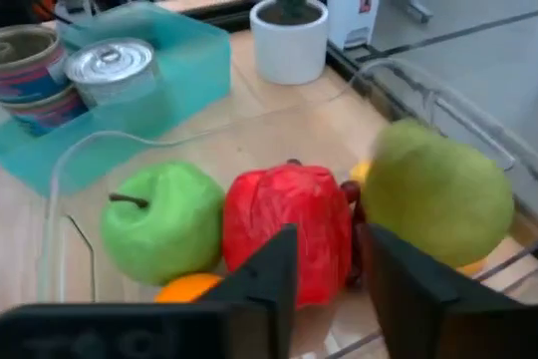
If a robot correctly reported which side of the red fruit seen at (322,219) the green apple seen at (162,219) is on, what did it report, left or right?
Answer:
left
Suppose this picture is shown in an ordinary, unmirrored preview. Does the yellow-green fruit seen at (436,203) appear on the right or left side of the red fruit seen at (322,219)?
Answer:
right
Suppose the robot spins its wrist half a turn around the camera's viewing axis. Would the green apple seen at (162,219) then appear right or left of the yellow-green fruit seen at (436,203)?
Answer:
right
